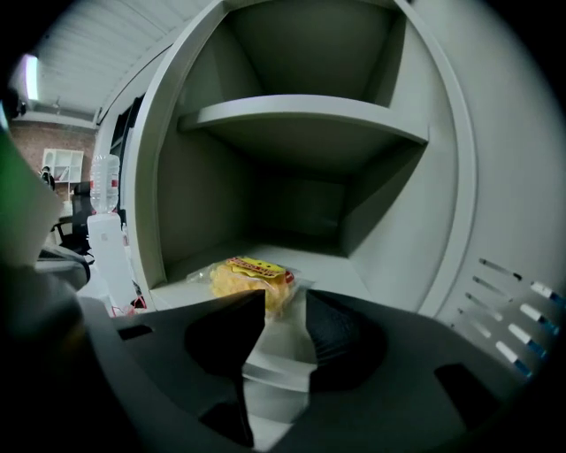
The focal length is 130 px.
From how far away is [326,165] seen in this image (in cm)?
27.8

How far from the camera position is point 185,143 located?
5.72 inches

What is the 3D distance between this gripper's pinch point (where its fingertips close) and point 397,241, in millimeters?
144

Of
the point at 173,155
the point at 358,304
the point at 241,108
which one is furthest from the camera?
the point at 173,155

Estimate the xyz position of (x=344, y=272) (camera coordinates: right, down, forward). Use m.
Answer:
(0.113, 0.089, 0.227)

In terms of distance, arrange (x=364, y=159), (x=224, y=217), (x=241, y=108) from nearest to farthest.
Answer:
(x=241, y=108), (x=364, y=159), (x=224, y=217)

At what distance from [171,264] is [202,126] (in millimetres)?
193

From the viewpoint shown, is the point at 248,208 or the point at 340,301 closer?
the point at 340,301

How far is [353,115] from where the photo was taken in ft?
0.288

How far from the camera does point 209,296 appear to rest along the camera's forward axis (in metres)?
0.123

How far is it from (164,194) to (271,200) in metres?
0.359

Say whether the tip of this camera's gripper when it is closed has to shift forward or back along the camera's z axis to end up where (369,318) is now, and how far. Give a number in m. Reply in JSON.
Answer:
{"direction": "back", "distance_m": 0.060}

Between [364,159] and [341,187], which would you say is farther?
[341,187]

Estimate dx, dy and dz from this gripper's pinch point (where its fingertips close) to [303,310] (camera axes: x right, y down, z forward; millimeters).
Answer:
(29, 40, 23)

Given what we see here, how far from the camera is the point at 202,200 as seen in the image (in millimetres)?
208

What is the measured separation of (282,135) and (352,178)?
26.4 cm

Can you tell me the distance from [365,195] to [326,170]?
4.96 inches

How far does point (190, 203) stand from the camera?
184 millimetres

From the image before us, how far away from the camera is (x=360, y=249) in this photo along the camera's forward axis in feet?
0.758

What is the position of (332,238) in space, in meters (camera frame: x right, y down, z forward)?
(0.174, 0.051, 0.450)

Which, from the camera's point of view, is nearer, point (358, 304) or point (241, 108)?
point (358, 304)

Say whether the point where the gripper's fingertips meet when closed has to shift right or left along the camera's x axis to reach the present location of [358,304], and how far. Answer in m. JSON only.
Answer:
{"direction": "right", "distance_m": 0.050}

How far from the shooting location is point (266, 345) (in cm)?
9.3

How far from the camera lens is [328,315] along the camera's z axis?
2.75 inches

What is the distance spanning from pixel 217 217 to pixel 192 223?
69 millimetres

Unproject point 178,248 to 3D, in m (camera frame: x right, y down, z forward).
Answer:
(-0.161, 0.037, 0.173)

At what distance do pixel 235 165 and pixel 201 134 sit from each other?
118mm
